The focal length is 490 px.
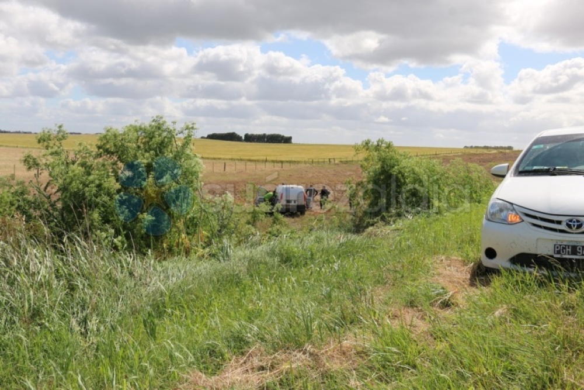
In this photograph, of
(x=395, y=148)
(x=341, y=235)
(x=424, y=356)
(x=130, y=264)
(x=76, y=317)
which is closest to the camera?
(x=424, y=356)

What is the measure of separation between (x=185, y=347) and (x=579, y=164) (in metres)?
4.97

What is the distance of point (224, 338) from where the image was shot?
4.36 meters

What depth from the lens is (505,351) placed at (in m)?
3.38

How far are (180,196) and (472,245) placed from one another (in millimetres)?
5793

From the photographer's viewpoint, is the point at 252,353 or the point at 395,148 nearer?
the point at 252,353

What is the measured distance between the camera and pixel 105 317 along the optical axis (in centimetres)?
541

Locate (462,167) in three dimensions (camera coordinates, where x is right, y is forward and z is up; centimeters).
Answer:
(513, 1491, 83)

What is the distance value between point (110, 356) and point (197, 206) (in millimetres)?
6452

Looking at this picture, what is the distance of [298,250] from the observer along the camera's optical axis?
7543mm

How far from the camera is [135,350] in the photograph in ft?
14.7

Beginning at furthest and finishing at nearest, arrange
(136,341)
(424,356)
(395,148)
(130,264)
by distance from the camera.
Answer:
(395,148), (130,264), (136,341), (424,356)

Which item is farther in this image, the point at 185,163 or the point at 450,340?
the point at 185,163

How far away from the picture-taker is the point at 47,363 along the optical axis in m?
4.46

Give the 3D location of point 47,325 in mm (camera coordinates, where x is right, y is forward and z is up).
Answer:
(-2591, 5234, -1377)

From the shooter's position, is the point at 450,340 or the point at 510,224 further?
the point at 510,224

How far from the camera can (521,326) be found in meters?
3.78

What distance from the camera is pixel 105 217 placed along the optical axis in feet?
30.8

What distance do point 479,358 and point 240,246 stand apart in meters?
7.30

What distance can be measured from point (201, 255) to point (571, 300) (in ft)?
23.4

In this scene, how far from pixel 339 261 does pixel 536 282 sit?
2.76 m

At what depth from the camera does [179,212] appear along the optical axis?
10.2 meters

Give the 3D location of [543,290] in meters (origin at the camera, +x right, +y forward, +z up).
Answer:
(2.26, 4.45, -0.86)
